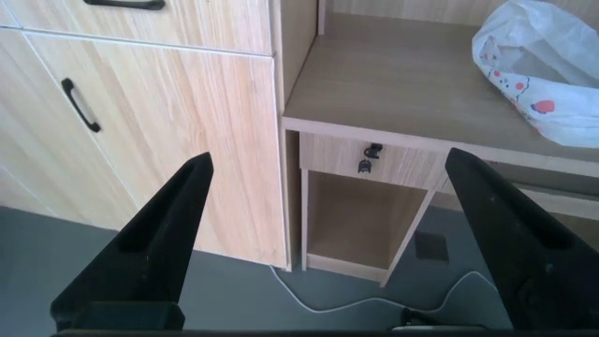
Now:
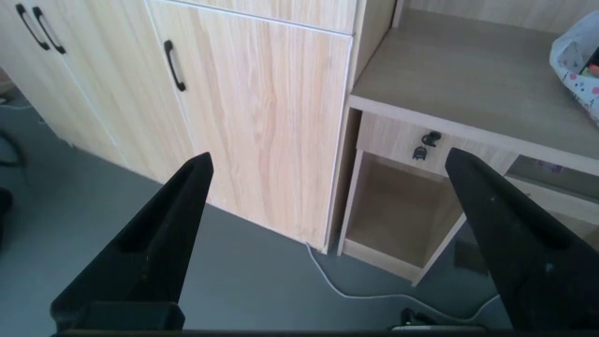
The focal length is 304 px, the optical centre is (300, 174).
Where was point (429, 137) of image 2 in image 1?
[370, 149]
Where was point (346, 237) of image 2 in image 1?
[308, 252]
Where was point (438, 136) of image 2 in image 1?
[379, 147]
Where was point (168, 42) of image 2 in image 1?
[67, 81]
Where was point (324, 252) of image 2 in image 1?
[288, 270]
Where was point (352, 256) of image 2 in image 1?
[317, 268]
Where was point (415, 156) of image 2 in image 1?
[360, 170]
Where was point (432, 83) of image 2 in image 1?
[366, 92]
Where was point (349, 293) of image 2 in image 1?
[320, 308]
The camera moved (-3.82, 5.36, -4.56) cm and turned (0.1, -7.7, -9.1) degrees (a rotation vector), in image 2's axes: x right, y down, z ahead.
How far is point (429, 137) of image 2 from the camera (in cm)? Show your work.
Same point in image 1: (370, 149)
Lens distortion: small
Corrected for the turn = (370, 149) rotated by (-0.1, 7.7, 9.1) degrees = (418, 164)
Shift in y = 164 - 137 = 27 px
Pixels from centre = 164 - 174 = -10 px
Depth = (focal length * move down - pixels from centre * move ahead) / shift = (304 * 5.36 - (-10) * (-4.56)) / 27 = (1629.44 - 45.6) / 27 = 1583.84 / 27 = 58.7 cm
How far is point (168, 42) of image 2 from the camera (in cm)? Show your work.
Same point in image 1: (67, 81)
Lens distortion: too large to triangulate
Depth ≈ 66.2 cm
